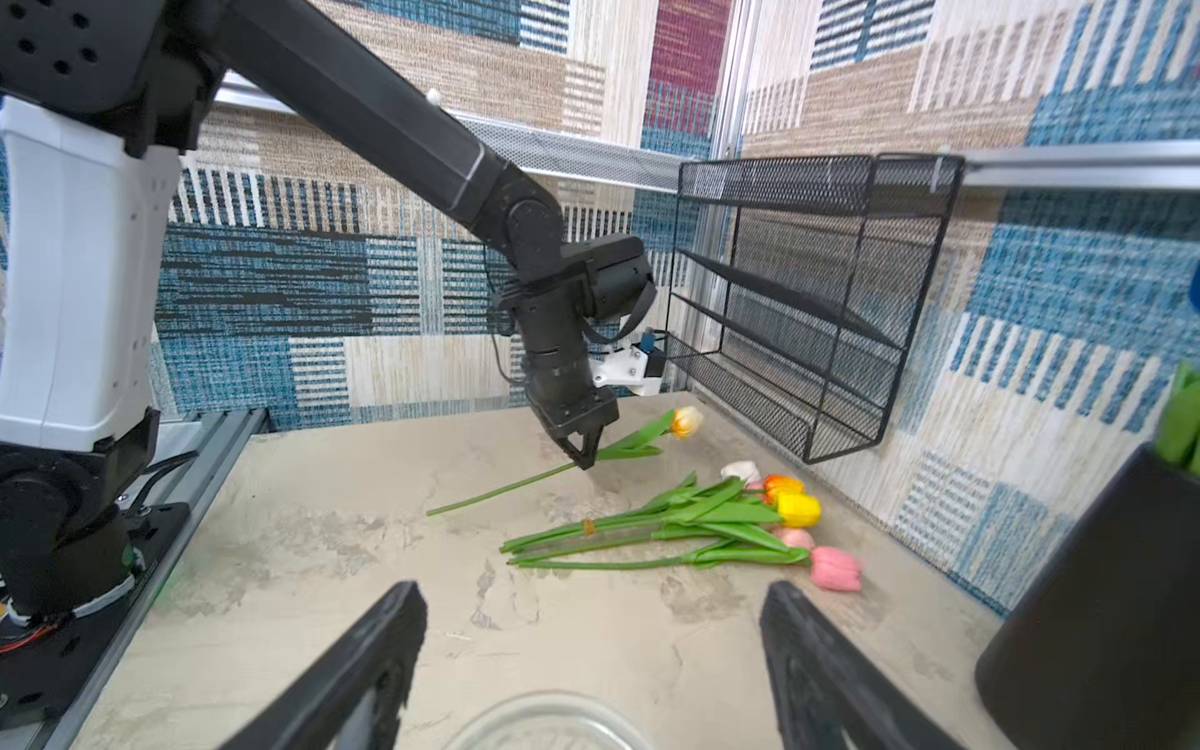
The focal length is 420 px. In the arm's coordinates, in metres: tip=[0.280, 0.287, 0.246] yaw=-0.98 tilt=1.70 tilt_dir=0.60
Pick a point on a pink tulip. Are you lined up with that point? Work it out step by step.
Pink tulip: pixel (835, 566)
Spot straight below the gripper: below the image
Error right in the image ≈ 0.260 m
Error up in the image ≈ 0.251 m
Image right, in the arm's axes = (cos(yaw), sin(yaw)) = (cos(-0.98), sin(-0.98)) = (0.557, -0.830)
Image up, in the arm's axes = (-sin(yaw), cos(yaw)) = (0.830, 0.557)
Move = error right × image right + error up × image up = 0.260 × (0.557, -0.830) + 0.251 × (0.830, 0.557) = (0.353, -0.076) m
Goal = tip + move = (0.280, 0.287) + (0.353, -0.076) = (0.633, 0.211) m
Distance to move = √(0.353² + (-0.076)²) = 0.361 m
Lined up (within 0.02 m)? 0.361 ≥ 0.02, so no
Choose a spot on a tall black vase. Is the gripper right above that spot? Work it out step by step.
Tall black vase: pixel (1089, 662)
Spot straight below the gripper: below the image
Error right in the image ≈ 0.335 m
Error up in the image ≈ 0.120 m
Image right, in the arm's axes = (cos(yaw), sin(yaw)) = (cos(-0.98), sin(-0.98)) = (0.557, -0.830)
Image up, in the arm's axes = (-sin(yaw), cos(yaw)) = (0.830, 0.557)
Move = error right × image right + error up × image up = 0.335 × (0.557, -0.830) + 0.120 × (0.830, 0.557) = (0.286, -0.211) m
Goal = tip + move = (0.280, 0.287) + (0.286, -0.211) = (0.566, 0.076) m
Distance to move = √(0.286² + (-0.211)²) = 0.355 m
Lined up (within 0.02 m)? 0.355 ≥ 0.02, so no
